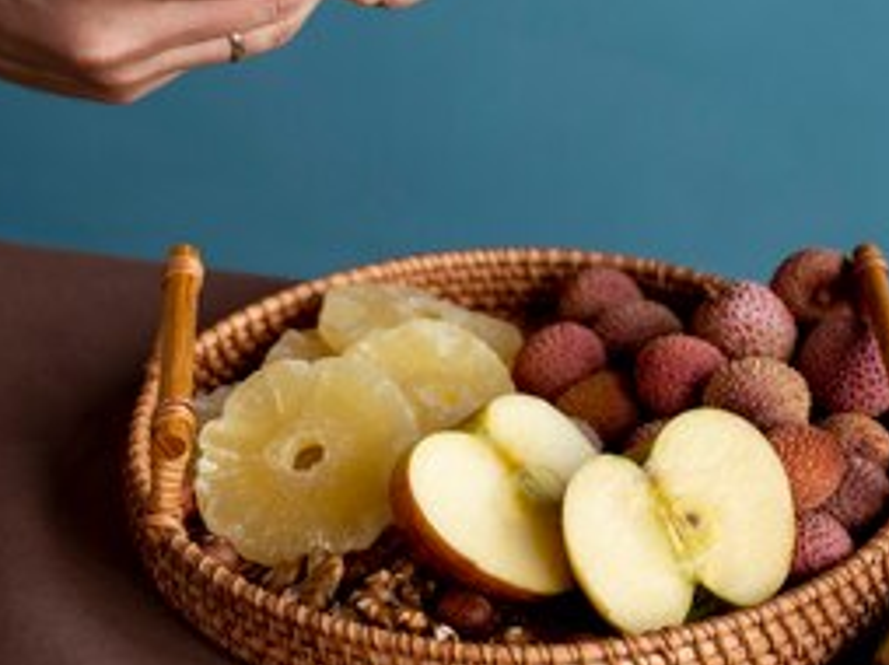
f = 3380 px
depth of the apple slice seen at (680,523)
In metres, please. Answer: ~1.2 meters.
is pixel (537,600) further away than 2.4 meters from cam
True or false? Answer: False.
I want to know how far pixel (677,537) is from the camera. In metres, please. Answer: ~1.2 meters.
